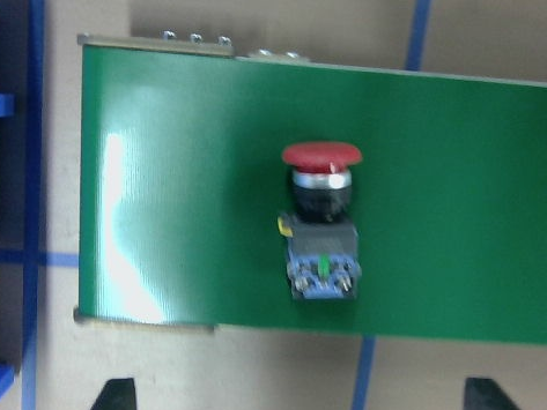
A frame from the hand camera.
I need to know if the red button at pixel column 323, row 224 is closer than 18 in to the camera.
Yes.
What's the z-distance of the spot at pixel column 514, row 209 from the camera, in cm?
About 30.1 cm.
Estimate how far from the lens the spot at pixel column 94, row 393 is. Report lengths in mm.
The camera is 389 mm from the spot at pixel column 94, row 393.
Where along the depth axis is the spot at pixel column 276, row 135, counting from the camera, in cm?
Estimated at 28.6 cm.
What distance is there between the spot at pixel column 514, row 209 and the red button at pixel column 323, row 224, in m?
Roughly 0.110 m in a straight line.
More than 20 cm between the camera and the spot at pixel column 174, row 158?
Yes.
